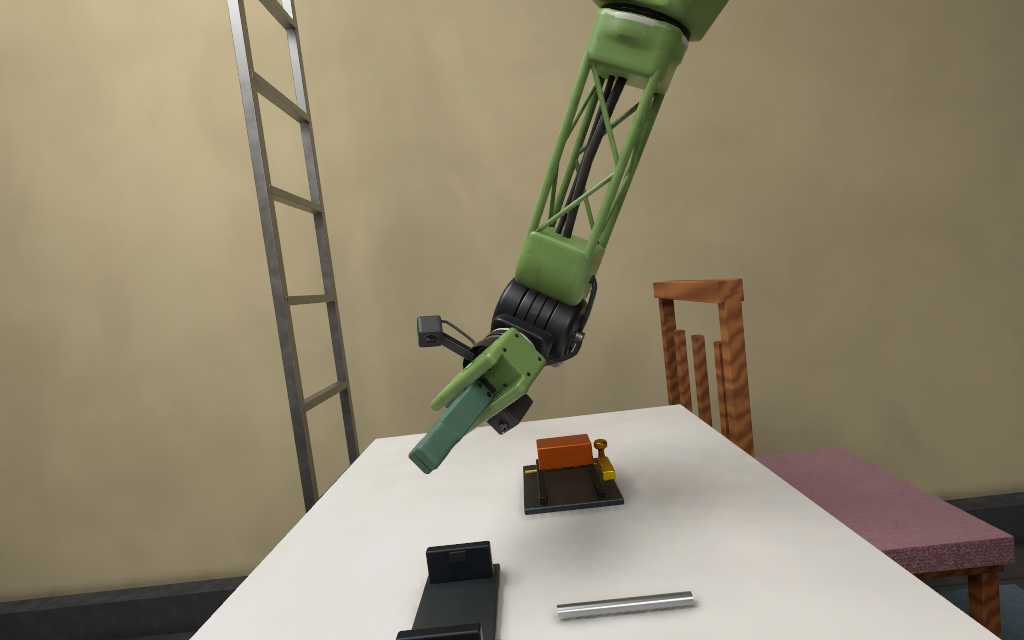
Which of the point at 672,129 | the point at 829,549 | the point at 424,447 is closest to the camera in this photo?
the point at 424,447

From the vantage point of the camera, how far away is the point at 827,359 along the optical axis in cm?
157.6

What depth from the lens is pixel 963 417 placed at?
5.199ft

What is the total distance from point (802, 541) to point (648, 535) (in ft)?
0.466

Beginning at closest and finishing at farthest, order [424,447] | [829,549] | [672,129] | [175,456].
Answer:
[424,447] → [829,549] → [672,129] → [175,456]

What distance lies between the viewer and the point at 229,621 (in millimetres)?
440

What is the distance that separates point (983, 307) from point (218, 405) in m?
2.539

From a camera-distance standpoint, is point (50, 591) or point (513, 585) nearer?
point (513, 585)

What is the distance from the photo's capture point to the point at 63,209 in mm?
1572

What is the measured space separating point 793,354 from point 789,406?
17.4 cm

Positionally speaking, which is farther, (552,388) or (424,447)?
(552,388)

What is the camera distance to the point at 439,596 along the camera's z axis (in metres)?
0.427

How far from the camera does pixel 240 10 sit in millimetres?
990

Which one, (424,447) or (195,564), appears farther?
(195,564)

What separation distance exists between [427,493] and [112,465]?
158.9 cm

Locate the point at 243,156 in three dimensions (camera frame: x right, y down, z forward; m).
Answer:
(-0.869, -0.529, 1.552)

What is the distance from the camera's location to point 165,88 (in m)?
1.540

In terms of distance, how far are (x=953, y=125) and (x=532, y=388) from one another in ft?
5.168

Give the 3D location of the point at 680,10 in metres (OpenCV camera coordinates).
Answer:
(0.141, -0.259, 0.401)

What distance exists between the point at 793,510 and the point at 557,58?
1.448 metres

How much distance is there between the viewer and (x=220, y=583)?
1593 millimetres

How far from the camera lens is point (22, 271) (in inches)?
62.53

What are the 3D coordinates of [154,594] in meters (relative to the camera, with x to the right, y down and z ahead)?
(-1.173, 0.901, 1.575)
